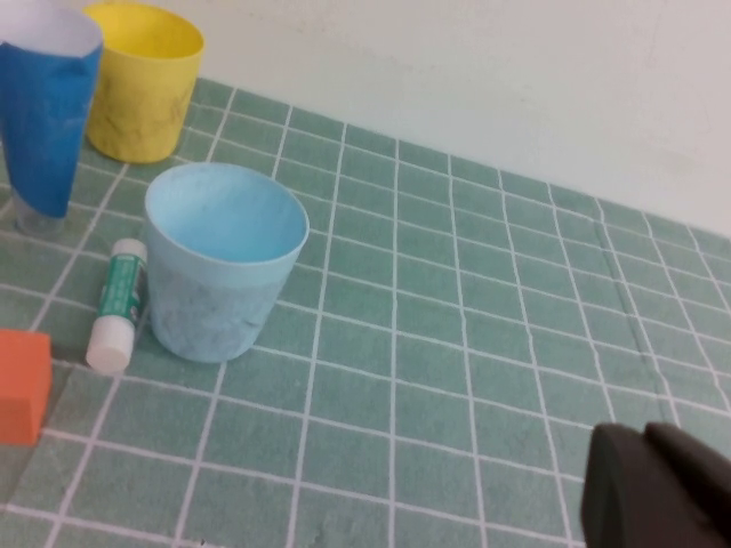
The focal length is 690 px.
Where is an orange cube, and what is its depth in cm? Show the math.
Location: (24, 348)
Opposite edges: (26, 331), (26, 444)
Size in pixels = 444 - 331 = 113 px
Real size ≈ 5.0 cm
Depth = focal length × real size / size in pixels = 690 × 5.0 / 113 = 30.5 cm
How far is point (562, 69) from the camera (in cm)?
56.9
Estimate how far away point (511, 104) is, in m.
0.59
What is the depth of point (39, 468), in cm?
30.4
